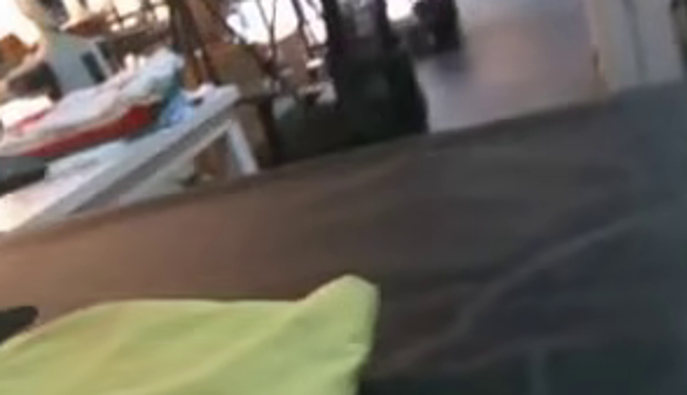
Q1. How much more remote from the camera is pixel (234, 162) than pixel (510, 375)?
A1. 1111 millimeters.

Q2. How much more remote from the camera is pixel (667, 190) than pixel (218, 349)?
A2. 57 millimeters.

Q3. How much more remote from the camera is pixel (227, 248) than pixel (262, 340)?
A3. 246 millimeters.

